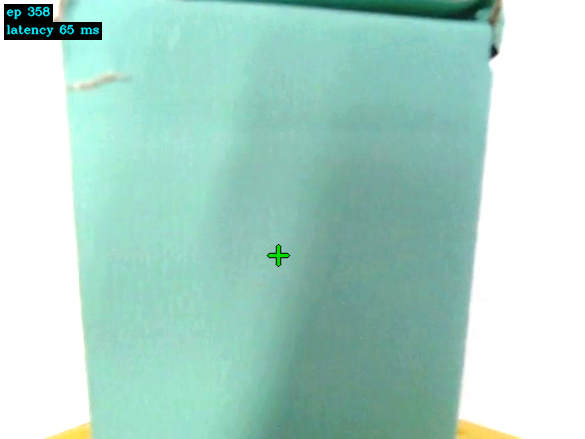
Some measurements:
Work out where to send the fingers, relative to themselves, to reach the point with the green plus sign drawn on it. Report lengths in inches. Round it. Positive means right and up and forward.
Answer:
[0, 2, -1]
